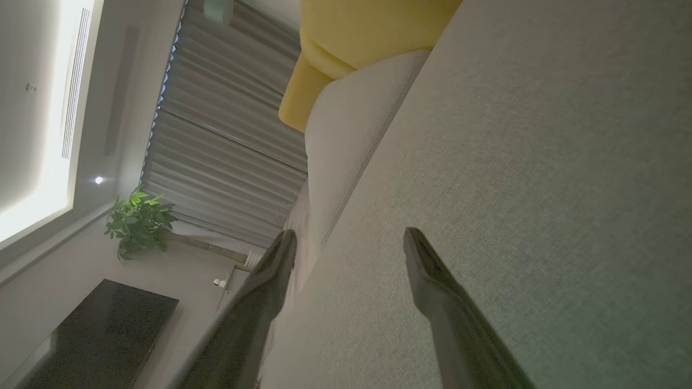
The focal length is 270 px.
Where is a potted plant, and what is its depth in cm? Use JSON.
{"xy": [138, 221], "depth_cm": 293.0}
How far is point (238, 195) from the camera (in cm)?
392.5
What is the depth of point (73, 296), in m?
2.28
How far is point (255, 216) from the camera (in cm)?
410.9
